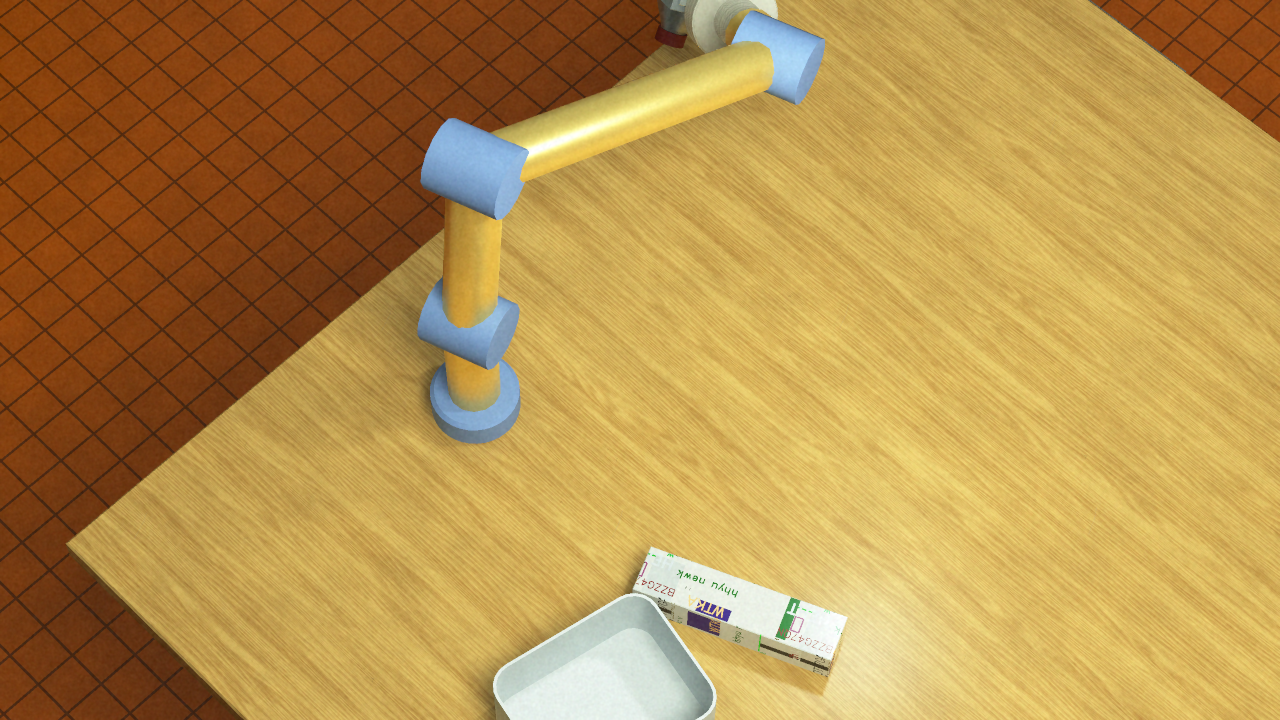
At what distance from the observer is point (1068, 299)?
2.67 m

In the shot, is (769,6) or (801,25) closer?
(769,6)

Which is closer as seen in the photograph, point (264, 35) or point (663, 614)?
point (663, 614)

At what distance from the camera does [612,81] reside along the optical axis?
12.594 feet

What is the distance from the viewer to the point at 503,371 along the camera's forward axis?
2.59 metres

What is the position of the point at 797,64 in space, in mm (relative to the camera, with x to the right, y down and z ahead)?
(140, -262, 2438)

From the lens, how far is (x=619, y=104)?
7.724 ft

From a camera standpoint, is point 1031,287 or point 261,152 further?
point 261,152

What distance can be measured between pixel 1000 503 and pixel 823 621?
0.22 metres

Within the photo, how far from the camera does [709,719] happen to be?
2395mm

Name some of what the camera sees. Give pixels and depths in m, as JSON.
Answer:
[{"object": "box", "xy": [742, 611], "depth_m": 2.466}]

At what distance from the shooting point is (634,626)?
2494 mm

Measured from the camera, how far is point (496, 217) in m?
2.29

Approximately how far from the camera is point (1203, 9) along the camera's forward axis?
390.9 cm

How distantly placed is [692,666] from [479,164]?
49.0 centimetres

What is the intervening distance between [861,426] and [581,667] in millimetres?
361

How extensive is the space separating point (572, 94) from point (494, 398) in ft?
4.36

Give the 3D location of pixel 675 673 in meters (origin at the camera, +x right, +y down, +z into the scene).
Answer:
(0.032, 0.282, 2.476)
